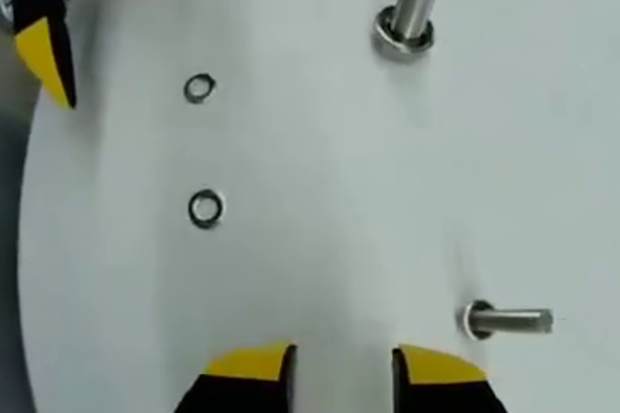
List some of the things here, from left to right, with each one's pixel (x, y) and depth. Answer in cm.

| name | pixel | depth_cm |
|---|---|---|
| small metal ring | [199, 86] | 18.6 |
| small metal ring | [391, 48] | 18.8 |
| silver metal bolt | [479, 319] | 14.8 |

